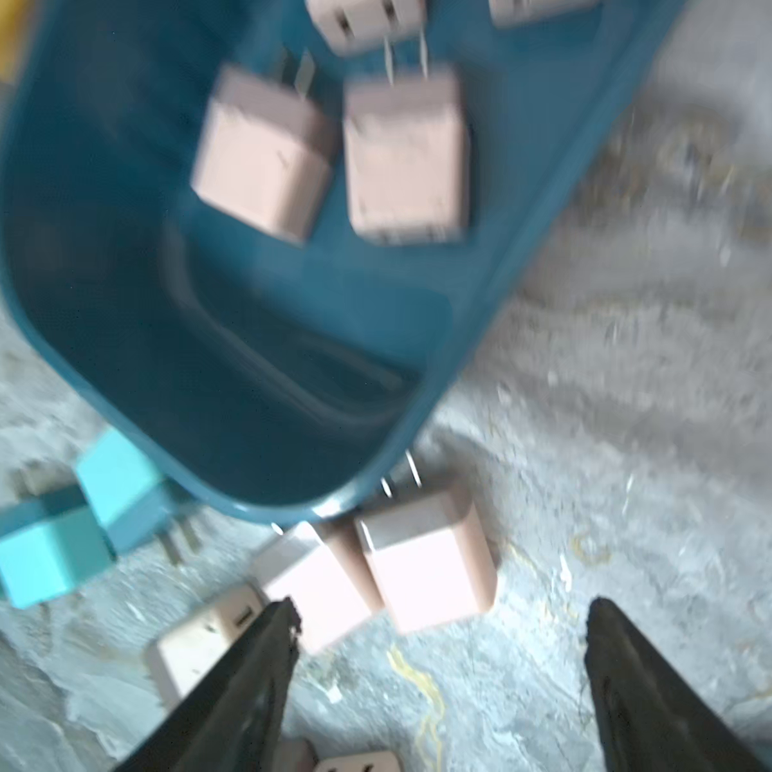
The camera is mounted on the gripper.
How far are the fingers' ends from the blue bin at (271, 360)? Report lengths in meters. Roughly is fine. 0.14m.
Would a 0.06m advance of the TCP along its approach vector fall short of the blue box at (49, 548)? Write 1 for yes and 0 for no. 1
Do we move right or left to line up with the blue box at (49, 548)? Left.
